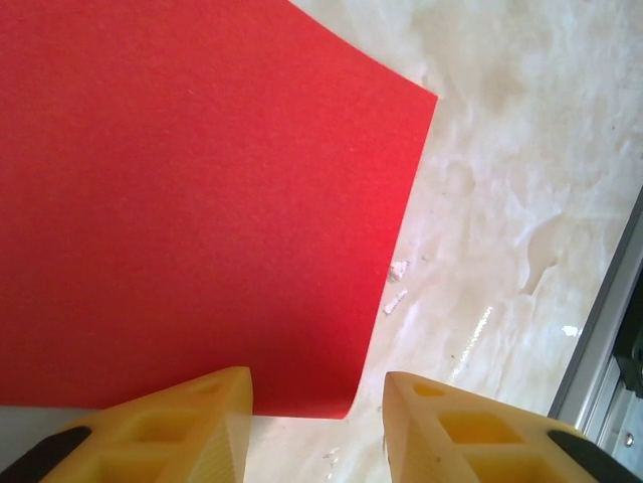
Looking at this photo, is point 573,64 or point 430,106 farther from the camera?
point 573,64

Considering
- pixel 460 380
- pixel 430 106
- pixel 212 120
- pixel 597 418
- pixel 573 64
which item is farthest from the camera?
pixel 597 418

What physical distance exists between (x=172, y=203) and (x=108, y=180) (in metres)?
0.013

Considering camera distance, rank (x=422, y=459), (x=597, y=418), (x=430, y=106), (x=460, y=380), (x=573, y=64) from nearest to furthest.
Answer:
(x=422, y=459)
(x=430, y=106)
(x=460, y=380)
(x=573, y=64)
(x=597, y=418)

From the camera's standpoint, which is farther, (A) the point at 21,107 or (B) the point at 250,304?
(B) the point at 250,304

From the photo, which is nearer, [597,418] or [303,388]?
[303,388]

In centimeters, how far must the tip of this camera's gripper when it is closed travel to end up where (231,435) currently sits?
2.5

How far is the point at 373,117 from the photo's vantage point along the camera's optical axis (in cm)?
11.1

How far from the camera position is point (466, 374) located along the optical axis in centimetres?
15.3

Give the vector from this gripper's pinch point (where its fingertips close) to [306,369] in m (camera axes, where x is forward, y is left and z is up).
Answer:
(0.011, 0.003, 0.001)

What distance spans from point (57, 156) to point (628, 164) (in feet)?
0.972

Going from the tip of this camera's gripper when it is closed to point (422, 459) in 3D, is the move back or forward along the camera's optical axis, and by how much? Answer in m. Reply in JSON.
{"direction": "back", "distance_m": 0.030}

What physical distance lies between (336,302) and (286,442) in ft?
0.129

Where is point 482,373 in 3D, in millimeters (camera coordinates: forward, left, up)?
(160, -68, -53)

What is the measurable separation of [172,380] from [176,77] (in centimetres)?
6.3

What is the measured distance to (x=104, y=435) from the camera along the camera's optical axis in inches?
2.41

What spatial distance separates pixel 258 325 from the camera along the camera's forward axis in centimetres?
9.5

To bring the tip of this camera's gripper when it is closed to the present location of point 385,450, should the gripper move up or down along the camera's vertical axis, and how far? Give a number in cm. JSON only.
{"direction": "down", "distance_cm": 3.3}

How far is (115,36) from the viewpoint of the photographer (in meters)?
0.072

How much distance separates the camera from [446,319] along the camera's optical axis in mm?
142

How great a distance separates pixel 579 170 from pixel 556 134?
3.3 centimetres

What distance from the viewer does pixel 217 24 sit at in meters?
0.083

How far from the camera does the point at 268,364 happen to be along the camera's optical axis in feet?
0.321

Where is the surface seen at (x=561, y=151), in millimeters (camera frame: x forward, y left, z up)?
(184, -116, 44)

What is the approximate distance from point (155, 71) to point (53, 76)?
17mm

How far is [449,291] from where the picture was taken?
0.463 ft

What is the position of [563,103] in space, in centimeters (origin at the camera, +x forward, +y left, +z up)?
(18.1, -11.5, 6.6)
